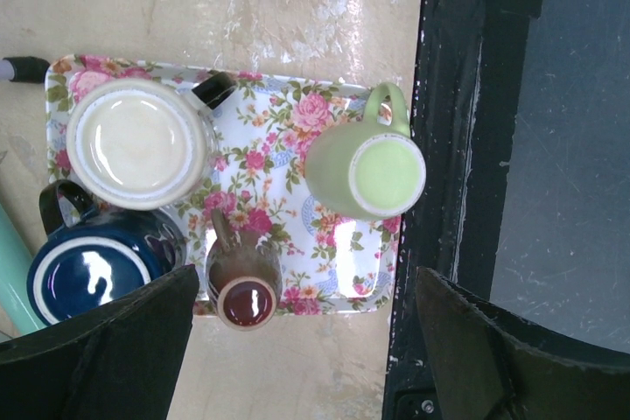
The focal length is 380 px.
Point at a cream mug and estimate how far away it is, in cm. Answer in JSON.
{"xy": [139, 133], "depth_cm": 23.3}
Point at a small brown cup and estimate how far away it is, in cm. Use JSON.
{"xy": [245, 279], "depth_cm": 26.0}
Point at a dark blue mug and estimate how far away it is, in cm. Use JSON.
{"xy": [103, 255], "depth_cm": 23.8}
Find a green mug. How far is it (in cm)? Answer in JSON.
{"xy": [366, 171], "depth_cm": 25.1}
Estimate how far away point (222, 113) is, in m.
0.321
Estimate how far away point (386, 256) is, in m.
0.370
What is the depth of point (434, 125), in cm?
36.6
